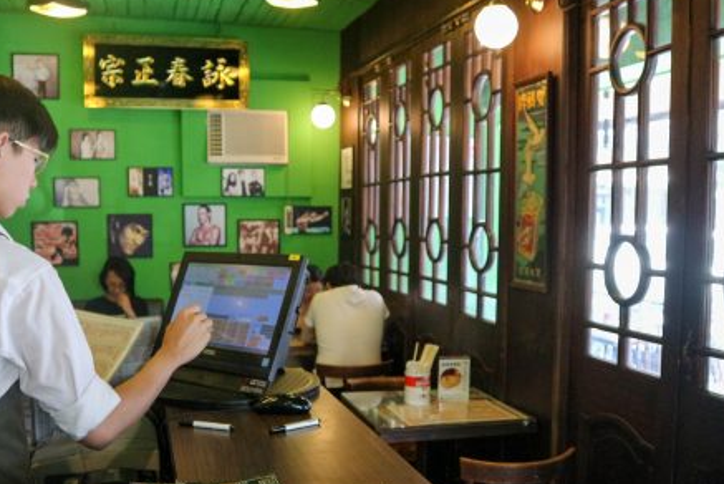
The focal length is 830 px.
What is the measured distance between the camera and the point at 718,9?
2.44m

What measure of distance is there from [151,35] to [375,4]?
68.7 inches

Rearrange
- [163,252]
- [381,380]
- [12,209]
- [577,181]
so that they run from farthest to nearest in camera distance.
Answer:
[163,252] > [381,380] > [577,181] > [12,209]

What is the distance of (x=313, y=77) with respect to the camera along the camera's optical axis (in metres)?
6.70

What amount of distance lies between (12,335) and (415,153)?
3708mm

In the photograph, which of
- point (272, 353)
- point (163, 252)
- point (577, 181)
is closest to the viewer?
point (272, 353)

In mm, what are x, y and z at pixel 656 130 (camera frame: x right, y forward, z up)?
(966, 2744, 365)

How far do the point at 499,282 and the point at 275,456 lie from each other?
2.21 m

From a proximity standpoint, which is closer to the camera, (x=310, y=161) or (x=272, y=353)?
(x=272, y=353)

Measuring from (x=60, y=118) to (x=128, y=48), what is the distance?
0.73 metres

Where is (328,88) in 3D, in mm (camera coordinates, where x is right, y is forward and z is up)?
(-269, 6714, 1230)

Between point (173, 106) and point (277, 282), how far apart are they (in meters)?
4.52

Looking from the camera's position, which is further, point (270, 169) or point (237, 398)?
point (270, 169)

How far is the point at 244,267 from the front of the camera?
7.26ft

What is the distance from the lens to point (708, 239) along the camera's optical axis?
244cm

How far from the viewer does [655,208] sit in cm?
274

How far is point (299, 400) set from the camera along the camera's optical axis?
2096mm

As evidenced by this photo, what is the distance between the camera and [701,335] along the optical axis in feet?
8.03

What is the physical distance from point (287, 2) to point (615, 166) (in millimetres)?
2814

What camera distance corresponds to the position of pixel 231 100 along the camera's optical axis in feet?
21.1

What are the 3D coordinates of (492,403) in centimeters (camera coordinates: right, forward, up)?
(56, 352, -69)

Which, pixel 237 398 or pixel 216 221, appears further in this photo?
pixel 216 221

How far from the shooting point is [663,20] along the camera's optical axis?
2.71 meters
